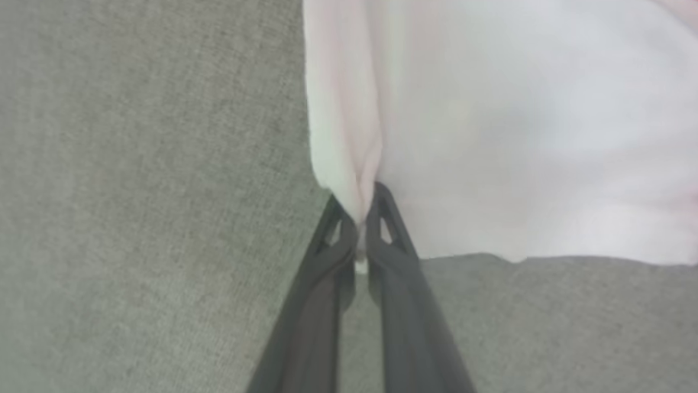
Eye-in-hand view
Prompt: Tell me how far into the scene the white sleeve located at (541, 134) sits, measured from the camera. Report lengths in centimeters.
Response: 9.0 cm

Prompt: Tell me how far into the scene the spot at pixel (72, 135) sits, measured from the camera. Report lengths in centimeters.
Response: 11.8 cm

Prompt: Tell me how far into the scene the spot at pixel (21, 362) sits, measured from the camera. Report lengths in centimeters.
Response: 16.1 cm

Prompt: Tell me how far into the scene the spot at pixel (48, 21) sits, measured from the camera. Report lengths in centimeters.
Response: 10.7 cm

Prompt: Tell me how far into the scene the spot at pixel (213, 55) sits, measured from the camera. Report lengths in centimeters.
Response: 9.9 cm

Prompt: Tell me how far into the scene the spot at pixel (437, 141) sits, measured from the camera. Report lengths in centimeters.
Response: 9.5 cm

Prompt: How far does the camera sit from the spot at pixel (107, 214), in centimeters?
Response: 12.4 cm

